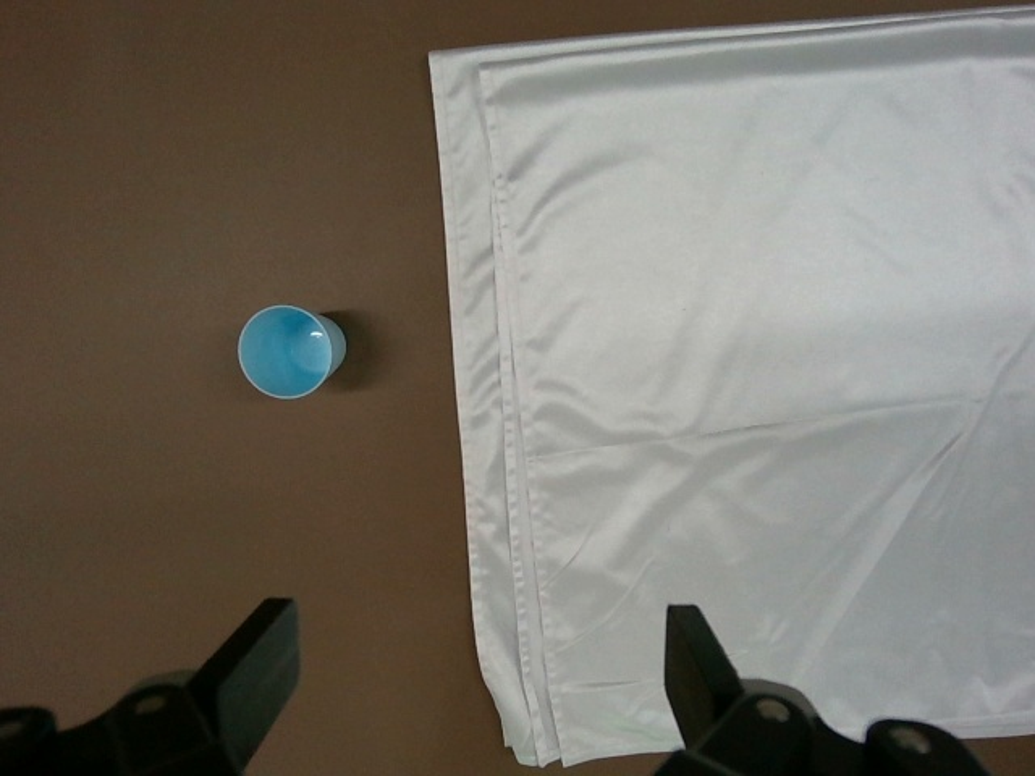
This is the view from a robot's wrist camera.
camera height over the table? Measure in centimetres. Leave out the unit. 59.1
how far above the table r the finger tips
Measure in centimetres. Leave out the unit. 43.7
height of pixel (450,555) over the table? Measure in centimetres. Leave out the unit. 0.0
